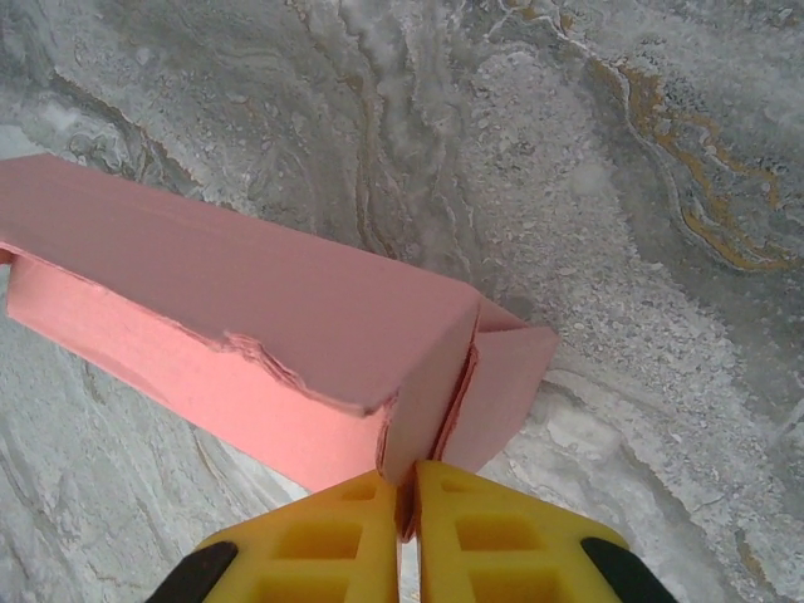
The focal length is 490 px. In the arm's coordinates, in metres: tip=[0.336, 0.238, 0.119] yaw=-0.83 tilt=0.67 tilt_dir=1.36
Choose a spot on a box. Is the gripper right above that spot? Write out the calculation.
Box: at (226, 314)
Where the gripper would land: (474, 446)
Gap right in the picture ~ -0.024 m
Gap up in the picture ~ 0.033 m
Picture right, in the arm's axes = (cos(yaw), sin(yaw)) = (cos(-0.83), sin(-0.83)) = (0.675, -0.738)
Picture up, in the arm's axes = (-sin(yaw), cos(yaw)) = (0.738, 0.675)
Move = gap right * picture right + gap up * picture up = -0.024 * (0.675, -0.738) + 0.033 * (0.738, 0.675) = (0.008, 0.040) m
New position = tip + move = (0.336, 0.238) + (0.008, 0.040) = (0.344, 0.278) m
Distance to move = sqrt(0.008**2 + 0.040**2) = 0.041 m
Lined up (within 0.02 m)? 0.041 >= 0.02, so no
